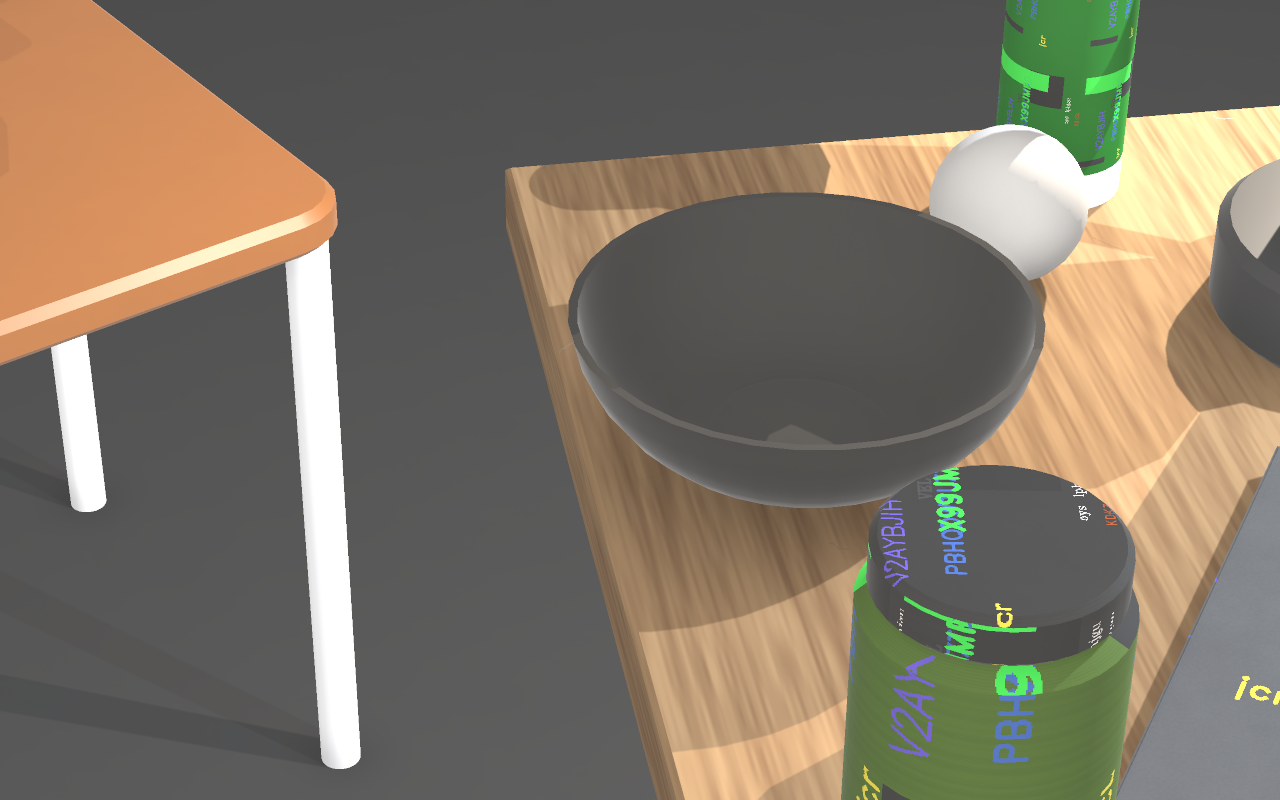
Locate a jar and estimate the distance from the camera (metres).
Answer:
[991,642], 0.678 metres

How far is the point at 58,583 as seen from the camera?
7.370 ft

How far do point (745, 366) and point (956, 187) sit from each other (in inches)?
4.01

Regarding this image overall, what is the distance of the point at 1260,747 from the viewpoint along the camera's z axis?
2.715 ft

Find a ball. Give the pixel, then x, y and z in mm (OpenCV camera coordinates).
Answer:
(1014, 195), at (131, -71, 1016)

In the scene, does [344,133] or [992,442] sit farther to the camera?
[344,133]

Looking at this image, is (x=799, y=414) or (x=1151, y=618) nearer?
(x=1151, y=618)

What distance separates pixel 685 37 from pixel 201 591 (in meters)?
1.002

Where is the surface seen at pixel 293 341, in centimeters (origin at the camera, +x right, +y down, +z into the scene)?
(-22.3, -3.8, 187.4)

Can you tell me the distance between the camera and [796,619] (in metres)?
0.893

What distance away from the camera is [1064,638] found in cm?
68.0

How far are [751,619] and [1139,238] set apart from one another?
0.893ft

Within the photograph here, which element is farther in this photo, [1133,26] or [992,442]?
[1133,26]

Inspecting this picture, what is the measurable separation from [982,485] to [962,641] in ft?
0.172

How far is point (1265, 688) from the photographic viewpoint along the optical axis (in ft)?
2.786

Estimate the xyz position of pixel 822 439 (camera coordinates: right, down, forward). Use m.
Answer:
(0.060, 0.013, 0.965)

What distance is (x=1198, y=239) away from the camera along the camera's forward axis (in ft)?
3.544

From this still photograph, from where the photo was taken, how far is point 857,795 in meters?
0.730

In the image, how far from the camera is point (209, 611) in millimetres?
2219
